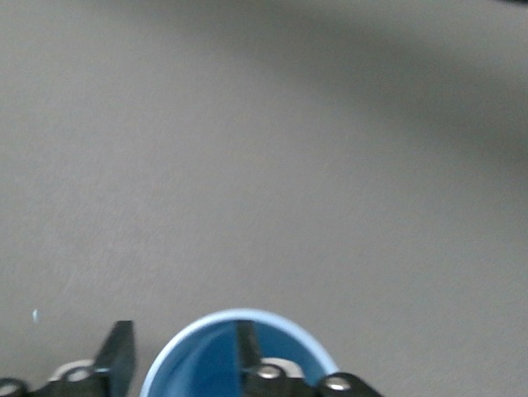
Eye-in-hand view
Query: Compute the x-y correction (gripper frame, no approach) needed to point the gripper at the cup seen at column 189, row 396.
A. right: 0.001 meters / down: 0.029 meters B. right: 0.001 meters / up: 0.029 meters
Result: A
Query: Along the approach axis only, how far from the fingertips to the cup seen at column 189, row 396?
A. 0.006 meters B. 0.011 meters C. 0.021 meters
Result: C
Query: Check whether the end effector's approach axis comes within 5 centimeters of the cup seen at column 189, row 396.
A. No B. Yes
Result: B
